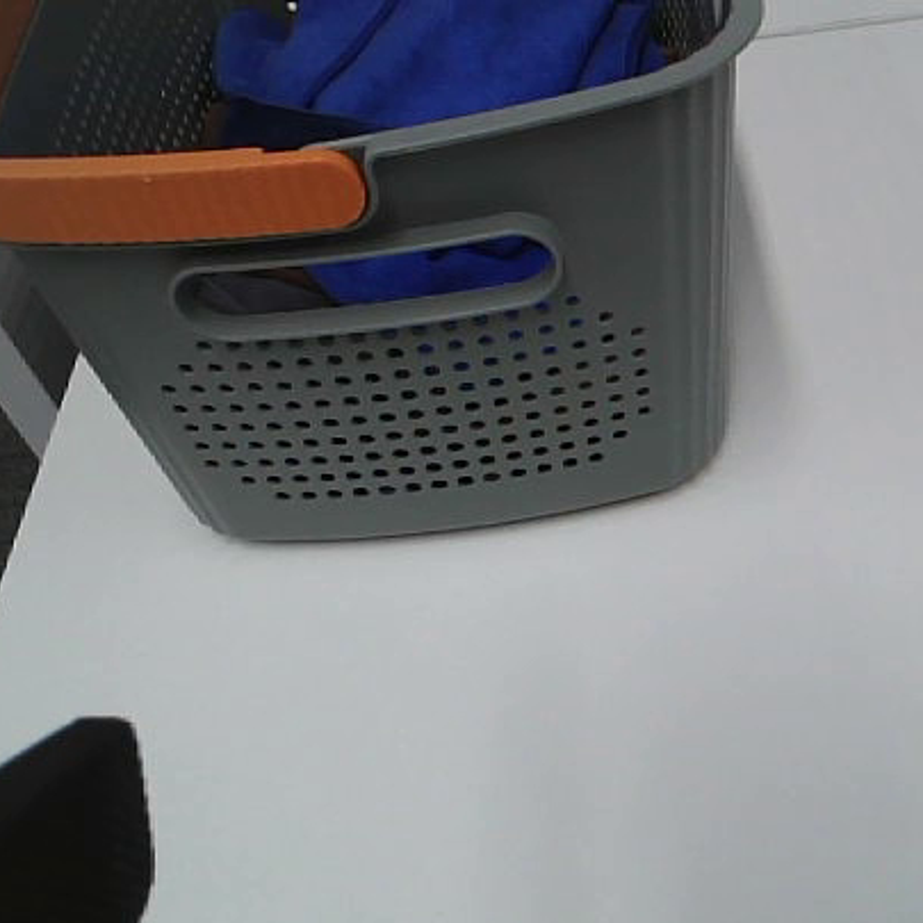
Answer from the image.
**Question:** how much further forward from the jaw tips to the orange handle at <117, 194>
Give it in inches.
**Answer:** Measured along the approach axis, the fingertips are short of the orange handle at <117, 194> by 8.8 inches.

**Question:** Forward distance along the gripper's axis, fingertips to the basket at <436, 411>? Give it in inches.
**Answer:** For the fingertips to be even with the basket at <436, 411>, the arm must advance 11.1 inches.

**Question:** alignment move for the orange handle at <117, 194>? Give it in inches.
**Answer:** To center the orange handle at <117, 194> on the tool axis, the gripper moves 5.0 inches to the left and 1.6 inches up.

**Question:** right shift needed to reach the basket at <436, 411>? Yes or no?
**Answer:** No.

